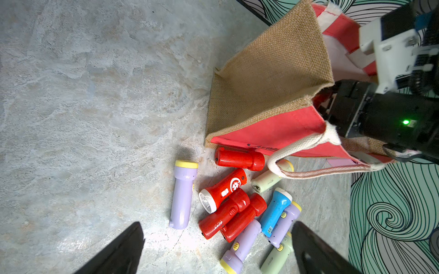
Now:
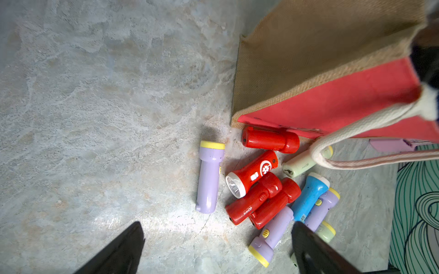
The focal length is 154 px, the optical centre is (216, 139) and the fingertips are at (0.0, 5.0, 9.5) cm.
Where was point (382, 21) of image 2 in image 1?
[309, 76]
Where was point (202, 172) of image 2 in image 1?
[176, 189]
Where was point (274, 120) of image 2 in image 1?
[242, 141]
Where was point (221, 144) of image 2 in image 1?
[194, 163]
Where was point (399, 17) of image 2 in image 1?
[318, 75]
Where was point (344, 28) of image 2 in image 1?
[287, 77]
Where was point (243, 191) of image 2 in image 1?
[214, 206]
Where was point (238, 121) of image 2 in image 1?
[211, 142]
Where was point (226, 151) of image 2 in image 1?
[199, 169]
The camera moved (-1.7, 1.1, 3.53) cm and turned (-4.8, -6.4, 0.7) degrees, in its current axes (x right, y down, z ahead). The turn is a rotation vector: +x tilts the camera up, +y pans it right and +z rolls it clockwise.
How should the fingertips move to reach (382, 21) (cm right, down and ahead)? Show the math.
Match in image 1: (309, 76)
Lens distortion: small
Without the rotation = (309, 76) rotated by (4.8, 6.4, -0.7) degrees = (338, 53)
Disparity in x = 338 - 382 = -44 px
Pixels from centre = 338 - 216 = 122 px
Depth = (focal length · move right - pixels from centre · move ahead) / disparity = (154 · (-1.7) - 122 · 3.53) / (-44) = (-261.8 - 430.66) / (-44) = -692.46 / (-44) = 15.7 cm
Right of the camera ≈ 17.0 cm
Down from the camera ≈ -11.3 cm
From the fingertips = (right, down, depth) - fingertips = (17.0, -11.3, 15.7) - (0.0, 5.0, 9.5) = (17.0, -16.3, 6.2) cm
Between the fingers? no
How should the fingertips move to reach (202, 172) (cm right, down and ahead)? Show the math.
Match in image 1: (176, 189)
Lens distortion: small
Without the rotation = (176, 189) rotated by (4.8, 6.4, -0.7) degrees = (195, 175)
Disparity in x = 195 - 202 = -7 px, too small to triangulate
Depth by eye ≈ 27.1 cm
Right of the camera ≈ -2.5 cm
Down from the camera ≈ 5.4 cm
From the fingertips = (right, down, depth) - fingertips = (-2.5, 5.4, 27.1) - (0.0, 5.0, 9.5) = (-2.5, 0.4, 17.6) cm
Between the fingers? no
